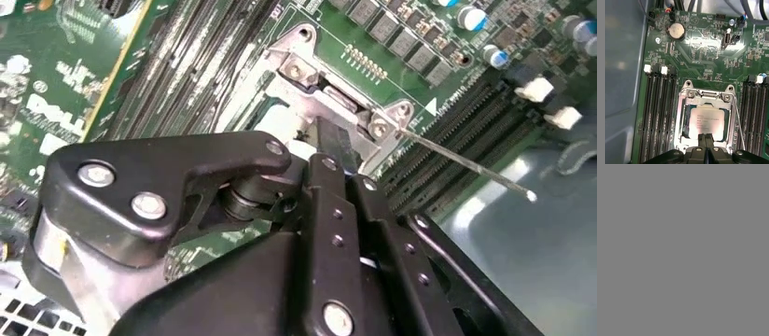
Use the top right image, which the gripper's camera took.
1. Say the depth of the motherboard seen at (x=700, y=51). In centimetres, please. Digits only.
17.9
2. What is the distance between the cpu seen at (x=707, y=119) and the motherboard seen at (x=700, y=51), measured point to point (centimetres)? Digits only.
8.8
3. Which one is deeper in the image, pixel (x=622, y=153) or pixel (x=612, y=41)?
pixel (x=622, y=153)
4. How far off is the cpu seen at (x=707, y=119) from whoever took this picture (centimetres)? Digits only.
16.7
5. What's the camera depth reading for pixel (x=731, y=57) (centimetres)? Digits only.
17.6
